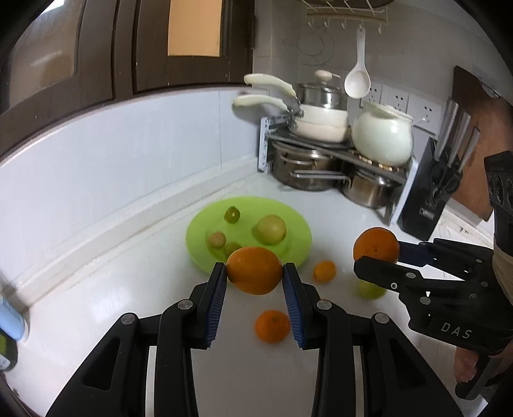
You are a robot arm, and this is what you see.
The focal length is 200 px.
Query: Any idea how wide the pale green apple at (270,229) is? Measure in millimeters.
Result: My estimate is 55 mm.
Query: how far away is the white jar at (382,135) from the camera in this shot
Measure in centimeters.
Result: About 31.4 cm from the camera.
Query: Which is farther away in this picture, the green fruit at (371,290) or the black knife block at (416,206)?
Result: The black knife block.
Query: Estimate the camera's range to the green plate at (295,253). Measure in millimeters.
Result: 312 mm, roughly.
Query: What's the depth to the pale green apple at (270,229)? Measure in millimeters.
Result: Depth: 317 mm.
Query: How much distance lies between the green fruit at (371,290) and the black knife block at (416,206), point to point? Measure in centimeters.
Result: Close to 27.0 cm.
